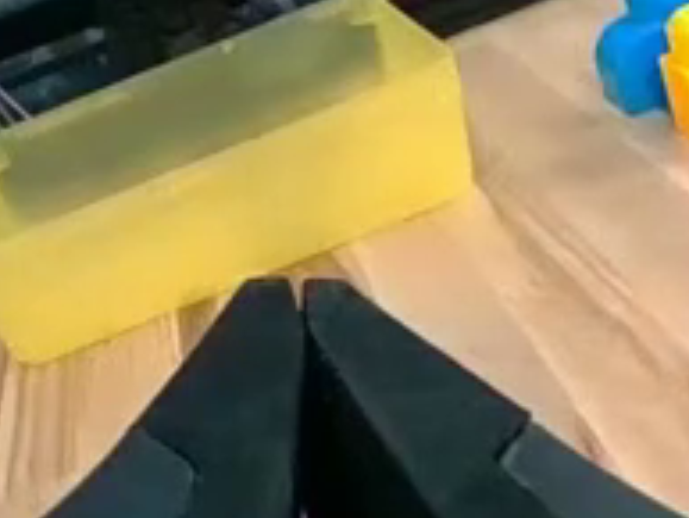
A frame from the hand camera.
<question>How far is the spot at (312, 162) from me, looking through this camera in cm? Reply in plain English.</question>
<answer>The camera depth at the spot at (312, 162) is 53.1 cm.</answer>
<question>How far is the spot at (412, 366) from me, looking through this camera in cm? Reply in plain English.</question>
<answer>The distance from the camera to the spot at (412, 366) is 8.7 cm.</answer>
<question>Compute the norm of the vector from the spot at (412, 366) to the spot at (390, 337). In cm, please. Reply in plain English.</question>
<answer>From the spot at (412, 366) to the spot at (390, 337) it is 0.6 cm.</answer>
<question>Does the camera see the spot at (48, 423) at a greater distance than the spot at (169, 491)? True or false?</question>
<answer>True.</answer>
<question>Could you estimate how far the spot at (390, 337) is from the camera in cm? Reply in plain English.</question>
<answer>The spot at (390, 337) has a depth from the camera of 9.3 cm.</answer>
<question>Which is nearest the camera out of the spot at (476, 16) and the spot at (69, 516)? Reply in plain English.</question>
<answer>Of the spot at (476, 16) and the spot at (69, 516), the lower depth value goes to the spot at (69, 516).</answer>
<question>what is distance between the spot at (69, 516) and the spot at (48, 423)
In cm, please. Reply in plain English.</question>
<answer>Measured in 3D, the distance from the spot at (69, 516) to the spot at (48, 423) is 45.7 cm.</answer>
